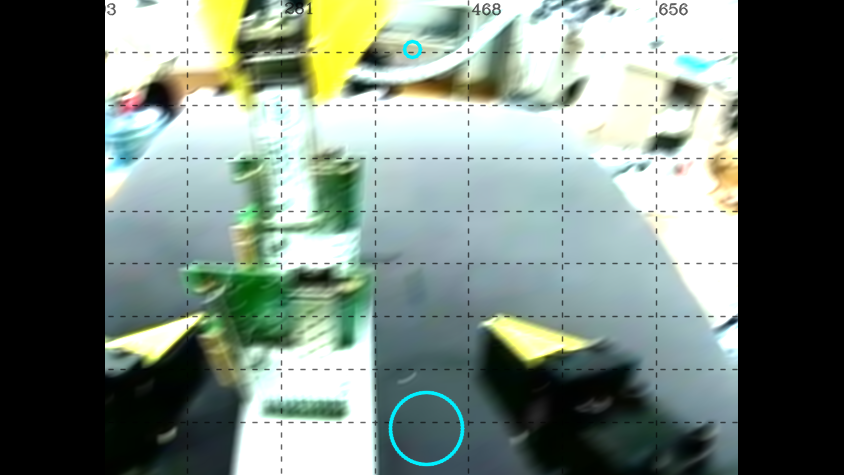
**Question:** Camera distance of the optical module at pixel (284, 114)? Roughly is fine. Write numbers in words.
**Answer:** Ten centimetres

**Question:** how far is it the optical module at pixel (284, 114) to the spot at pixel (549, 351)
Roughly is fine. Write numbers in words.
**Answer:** Ten centimetres

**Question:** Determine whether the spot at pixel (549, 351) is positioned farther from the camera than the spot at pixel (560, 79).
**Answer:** No

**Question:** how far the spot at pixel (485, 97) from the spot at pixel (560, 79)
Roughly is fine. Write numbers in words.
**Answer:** Seventy-nine centimetres

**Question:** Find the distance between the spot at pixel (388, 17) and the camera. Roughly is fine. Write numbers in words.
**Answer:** Two hundred forty centimetres

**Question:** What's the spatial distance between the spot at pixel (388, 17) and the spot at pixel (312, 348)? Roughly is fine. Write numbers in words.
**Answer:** Two hundred seventy-six centimetres

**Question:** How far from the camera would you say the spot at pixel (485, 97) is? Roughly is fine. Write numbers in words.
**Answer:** Two hundred seventy-nine centimetres

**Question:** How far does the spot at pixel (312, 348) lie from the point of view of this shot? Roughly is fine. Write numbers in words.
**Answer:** Sixteen centimetres

